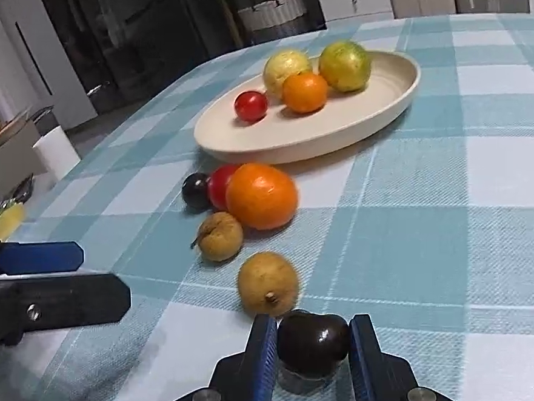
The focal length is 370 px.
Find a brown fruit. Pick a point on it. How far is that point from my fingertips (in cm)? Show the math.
Where the fingertips would meet: pixel (314, 339), depth ≈ 12.9 cm
Brown fruit: pixel (220, 235), depth ≈ 19.5 cm
Forward = object depth - fingertip depth = 19.5 - 12.9 = 6.6 cm
Right of the fingertips ≈ -4.9 cm
Down from the fingertips ≈ -3.7 cm
Distance = √(forward² + right² + down²) = √(6.6² + (-4.9)² + (-3.7)²) = 9.0 cm
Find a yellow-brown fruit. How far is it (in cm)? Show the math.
Pixel: (267, 281)
Opposite edges: (237, 284), (300, 284)
Apparent size = 300 - 237 = 63 px
Physical size ≈ 2.7 cm
Depth = focal length · physical size / apparent size = 370 · 2.7 / 63 = 15.9 cm
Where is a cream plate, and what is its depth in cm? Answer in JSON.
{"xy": [293, 148], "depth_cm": 23.2}
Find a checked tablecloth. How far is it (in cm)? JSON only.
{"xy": [505, 242], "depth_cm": 16.3}
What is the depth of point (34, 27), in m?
2.074
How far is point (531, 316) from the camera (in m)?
0.132
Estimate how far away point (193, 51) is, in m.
1.912
